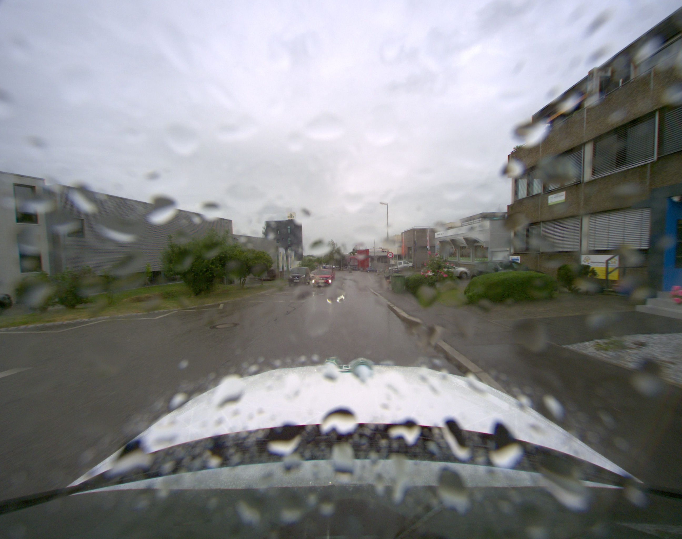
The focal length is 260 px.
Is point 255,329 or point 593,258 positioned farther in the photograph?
point 593,258

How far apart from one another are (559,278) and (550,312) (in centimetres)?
509

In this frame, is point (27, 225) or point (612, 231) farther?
point (27, 225)

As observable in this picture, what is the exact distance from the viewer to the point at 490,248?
82.6 ft

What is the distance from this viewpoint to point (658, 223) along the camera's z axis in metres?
6.38

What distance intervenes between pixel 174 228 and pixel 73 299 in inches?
817

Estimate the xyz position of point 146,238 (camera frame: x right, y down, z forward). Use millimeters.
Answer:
(-19633, -2818, 25099)

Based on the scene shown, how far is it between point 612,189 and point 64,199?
3283 cm

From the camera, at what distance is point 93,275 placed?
11172 mm

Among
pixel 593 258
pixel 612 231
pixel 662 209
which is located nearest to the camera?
pixel 662 209

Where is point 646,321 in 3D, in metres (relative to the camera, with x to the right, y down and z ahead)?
(6.46, 1.14, 5.48)

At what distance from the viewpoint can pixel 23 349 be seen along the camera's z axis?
534cm

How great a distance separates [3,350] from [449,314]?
10.3m

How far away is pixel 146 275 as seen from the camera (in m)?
21.3

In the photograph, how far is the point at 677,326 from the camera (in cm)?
507

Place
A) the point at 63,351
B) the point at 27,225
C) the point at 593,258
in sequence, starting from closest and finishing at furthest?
the point at 63,351 < the point at 593,258 < the point at 27,225

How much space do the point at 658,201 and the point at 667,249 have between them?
117cm

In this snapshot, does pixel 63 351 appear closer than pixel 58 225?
Yes

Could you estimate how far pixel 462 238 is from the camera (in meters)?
29.5

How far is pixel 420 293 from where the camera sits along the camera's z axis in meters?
13.1

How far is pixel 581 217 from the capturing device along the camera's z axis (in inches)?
472

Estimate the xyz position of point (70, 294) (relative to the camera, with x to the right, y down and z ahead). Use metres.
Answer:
(-11.03, 1.04, 10.23)

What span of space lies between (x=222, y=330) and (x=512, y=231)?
17.9 m
